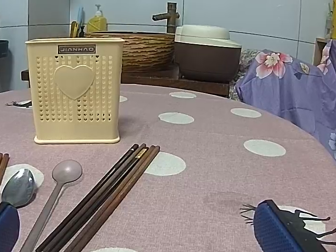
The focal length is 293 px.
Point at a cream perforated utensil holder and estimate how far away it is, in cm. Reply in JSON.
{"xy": [74, 92], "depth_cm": 41.2}
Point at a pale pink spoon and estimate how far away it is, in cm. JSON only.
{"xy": [68, 172], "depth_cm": 32.9}
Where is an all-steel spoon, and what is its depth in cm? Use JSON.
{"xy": [19, 187], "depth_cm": 28.6}
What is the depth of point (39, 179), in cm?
33.1
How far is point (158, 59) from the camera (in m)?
1.078
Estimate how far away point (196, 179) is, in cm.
34.5
